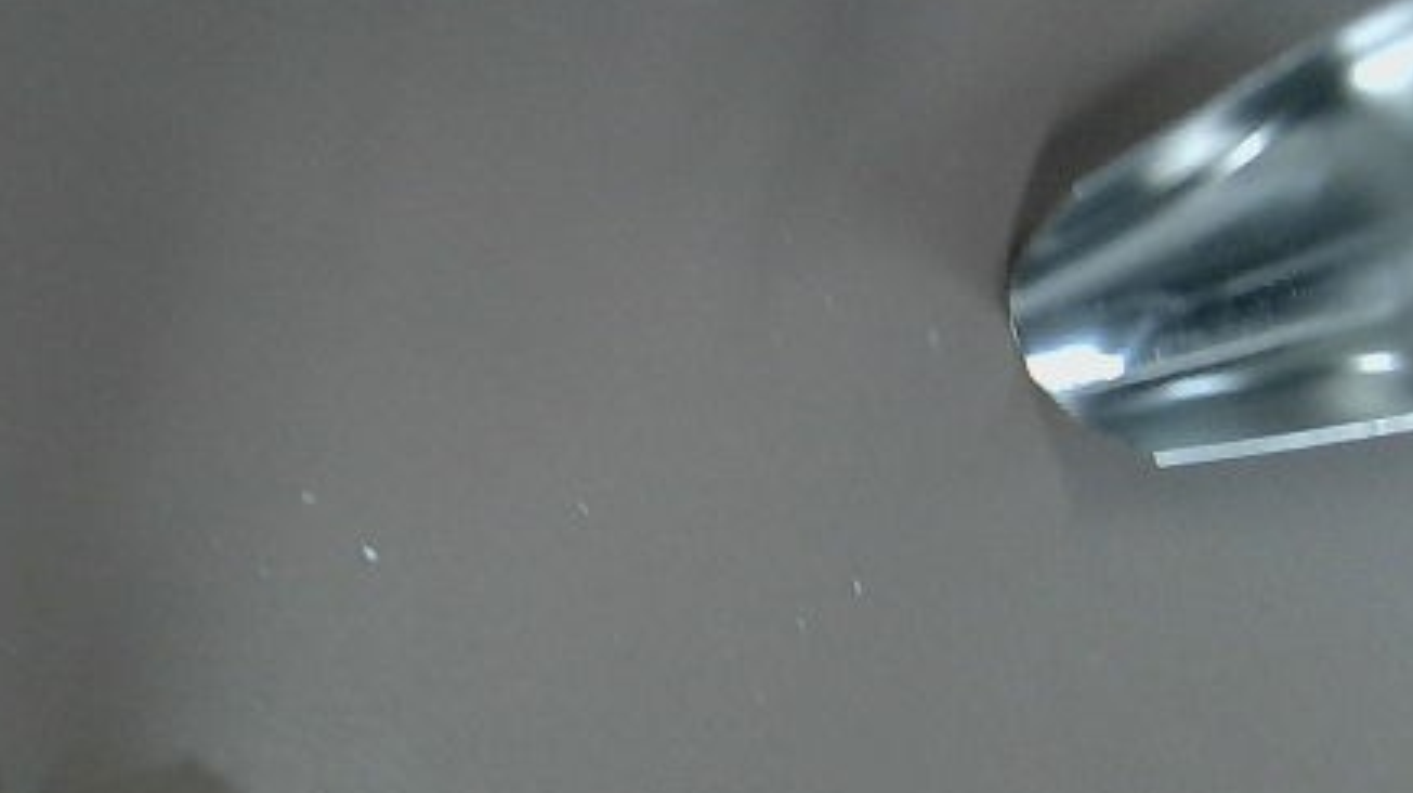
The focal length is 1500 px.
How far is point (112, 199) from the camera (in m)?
0.33
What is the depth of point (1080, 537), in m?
0.37
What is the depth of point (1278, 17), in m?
0.35
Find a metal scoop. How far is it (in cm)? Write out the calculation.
Location: (1281, 274)
Edge pixels: (1257, 77), (1313, 443)
Size in the image = √((1313 − 1257)² + (443 − 77)²) = 370 px
True size ≈ 8.5 cm
Distance from the camera = focal length × true size / size in the image = 1500 × 8.5 / 370 = 34.5 cm
